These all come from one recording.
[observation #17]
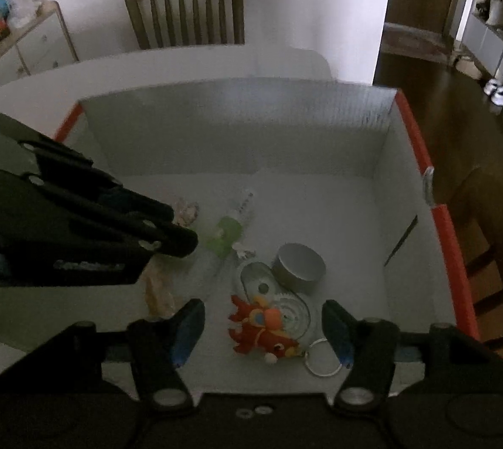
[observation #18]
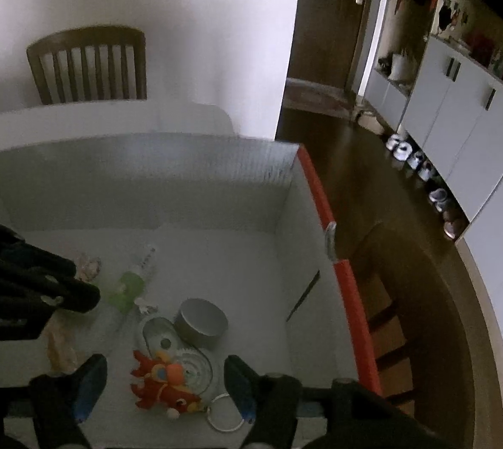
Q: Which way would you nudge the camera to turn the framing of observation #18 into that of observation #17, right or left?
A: left
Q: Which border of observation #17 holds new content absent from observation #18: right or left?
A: left
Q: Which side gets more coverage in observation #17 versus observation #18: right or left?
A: left
